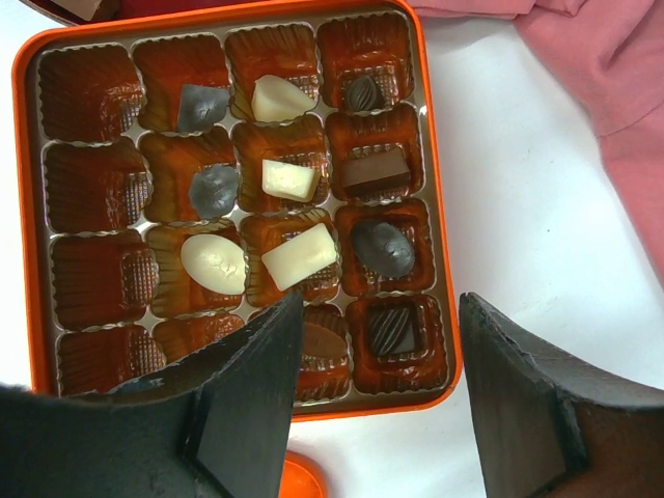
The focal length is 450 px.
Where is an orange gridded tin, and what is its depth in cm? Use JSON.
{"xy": [126, 315], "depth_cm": 21.6}
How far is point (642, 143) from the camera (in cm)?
22.9
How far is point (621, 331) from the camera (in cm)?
24.4
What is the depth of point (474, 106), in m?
0.251
